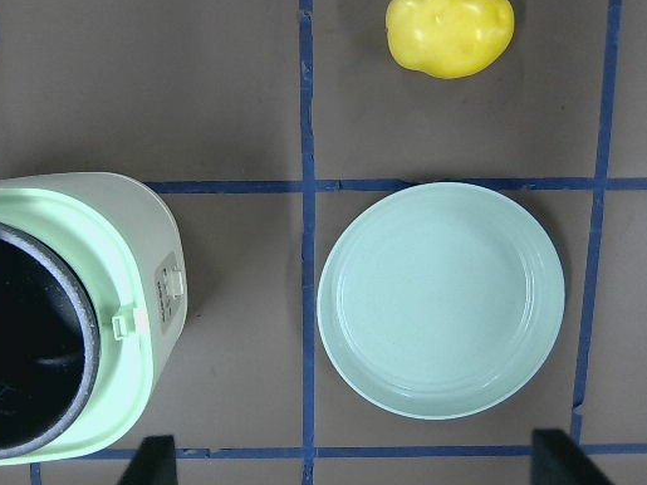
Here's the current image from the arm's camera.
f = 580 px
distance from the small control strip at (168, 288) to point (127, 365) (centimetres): 7
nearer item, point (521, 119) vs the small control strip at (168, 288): small control strip at (168, 288)
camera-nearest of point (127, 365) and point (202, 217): point (127, 365)
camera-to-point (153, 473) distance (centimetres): 13
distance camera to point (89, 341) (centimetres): 31
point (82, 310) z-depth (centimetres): 30
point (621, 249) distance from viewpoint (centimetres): 49
